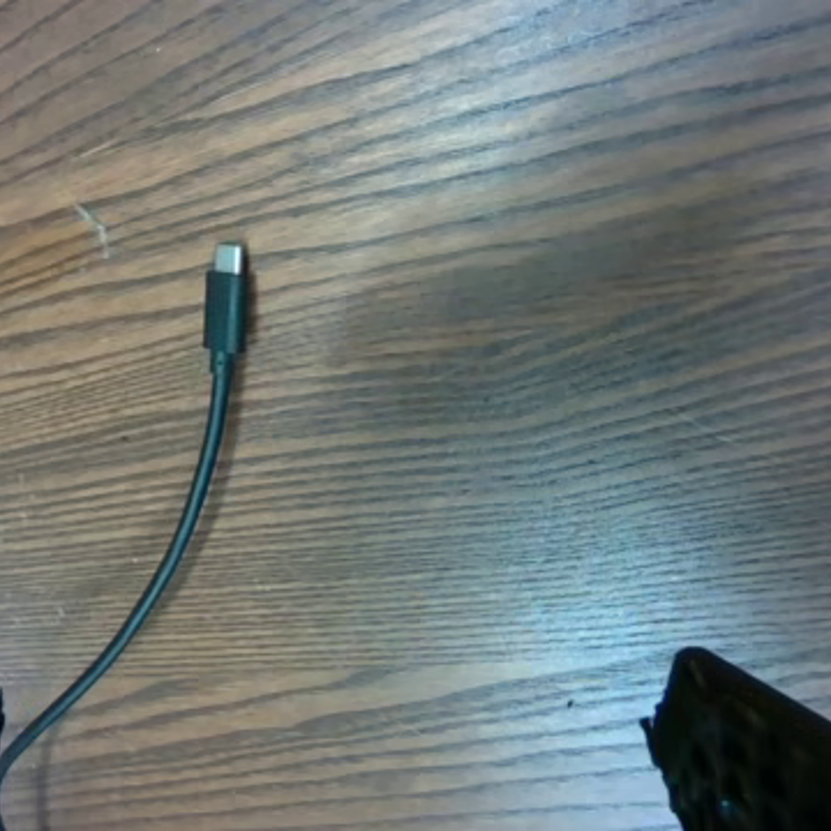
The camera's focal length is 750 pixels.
You're trying to reach the connector @ (225, 308). Move left or right?
=> Left for the connector @ (225, 308).
Is the connector @ (225, 308) beyond where the jaws end up after a 80 mm advance along their pointing direction? True or false?
=> true
